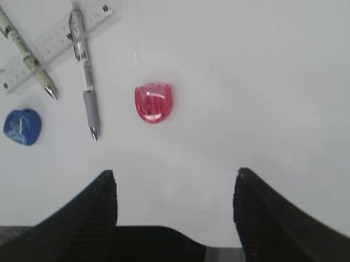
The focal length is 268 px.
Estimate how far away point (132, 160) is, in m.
0.31
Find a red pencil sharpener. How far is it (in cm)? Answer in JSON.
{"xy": [153, 101], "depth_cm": 27.4}
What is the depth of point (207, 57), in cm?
27.1
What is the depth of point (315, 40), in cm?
24.8
